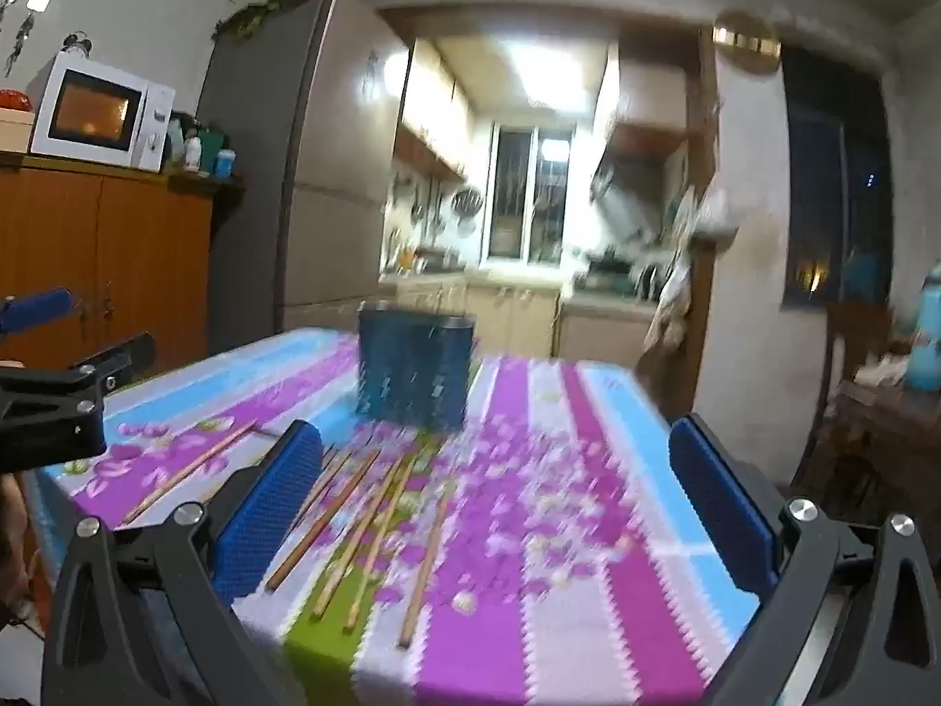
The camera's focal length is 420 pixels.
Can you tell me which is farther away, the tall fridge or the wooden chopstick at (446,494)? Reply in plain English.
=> Looks like the tall fridge.
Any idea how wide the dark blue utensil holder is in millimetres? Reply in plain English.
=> 138 mm, roughly.
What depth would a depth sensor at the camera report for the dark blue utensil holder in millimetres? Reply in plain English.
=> Close to 489 mm.
